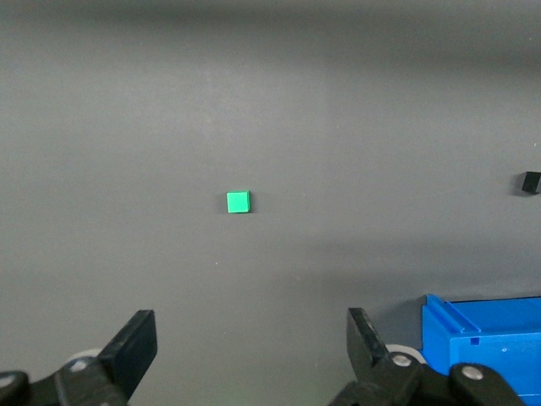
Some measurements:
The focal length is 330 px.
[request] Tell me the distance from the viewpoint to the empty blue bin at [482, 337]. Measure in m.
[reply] 0.482 metres
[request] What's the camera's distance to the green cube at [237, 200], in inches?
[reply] 22.7 inches
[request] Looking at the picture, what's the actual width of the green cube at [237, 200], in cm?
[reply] 4.2 centimetres
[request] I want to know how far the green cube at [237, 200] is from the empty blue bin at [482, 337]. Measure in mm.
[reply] 435 millimetres
